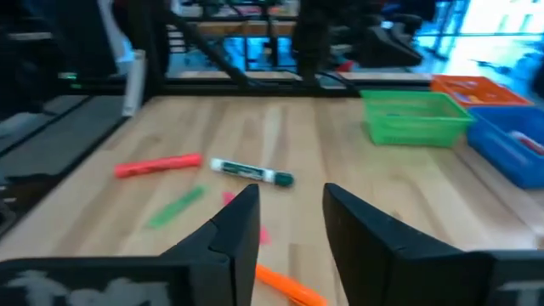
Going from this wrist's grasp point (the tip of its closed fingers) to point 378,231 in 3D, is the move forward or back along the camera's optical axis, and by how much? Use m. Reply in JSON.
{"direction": "back", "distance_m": 0.041}

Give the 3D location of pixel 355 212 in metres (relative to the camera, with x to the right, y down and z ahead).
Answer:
(0.024, 0.018, 0.080)

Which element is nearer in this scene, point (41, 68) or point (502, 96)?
point (502, 96)

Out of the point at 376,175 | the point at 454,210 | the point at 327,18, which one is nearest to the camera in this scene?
the point at 454,210

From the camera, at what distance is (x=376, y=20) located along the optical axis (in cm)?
39.5

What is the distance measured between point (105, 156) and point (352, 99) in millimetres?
498

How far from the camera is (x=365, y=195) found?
35.6 cm

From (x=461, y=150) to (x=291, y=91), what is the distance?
1.145ft

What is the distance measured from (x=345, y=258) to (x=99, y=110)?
64.5cm

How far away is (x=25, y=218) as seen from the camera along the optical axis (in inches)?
12.80

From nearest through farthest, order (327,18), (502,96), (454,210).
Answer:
(454,210)
(327,18)
(502,96)

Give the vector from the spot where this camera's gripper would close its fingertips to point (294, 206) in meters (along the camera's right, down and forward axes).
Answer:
(0.019, 0.051, 0.232)

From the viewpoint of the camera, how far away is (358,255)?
2.99 inches

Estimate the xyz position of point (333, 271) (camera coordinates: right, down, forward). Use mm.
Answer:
(61, 117, 266)

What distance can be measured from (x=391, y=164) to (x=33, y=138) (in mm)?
611

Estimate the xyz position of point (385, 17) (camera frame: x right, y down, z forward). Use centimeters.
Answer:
(16.8, -19.4, 40.3)

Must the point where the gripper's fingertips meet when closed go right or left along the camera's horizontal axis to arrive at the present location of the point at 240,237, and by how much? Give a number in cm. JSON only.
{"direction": "left", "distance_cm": 1.8}

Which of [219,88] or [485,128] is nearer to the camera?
[485,128]

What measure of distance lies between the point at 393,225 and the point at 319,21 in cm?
45.9

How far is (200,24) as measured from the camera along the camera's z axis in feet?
5.015

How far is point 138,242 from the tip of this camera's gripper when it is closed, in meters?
0.255

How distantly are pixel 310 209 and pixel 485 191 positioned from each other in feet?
0.775

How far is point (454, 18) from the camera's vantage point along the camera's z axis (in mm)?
4029

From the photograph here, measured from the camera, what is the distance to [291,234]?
30.5cm

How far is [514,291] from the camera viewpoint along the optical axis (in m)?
0.036

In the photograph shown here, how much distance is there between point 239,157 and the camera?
17.03 inches
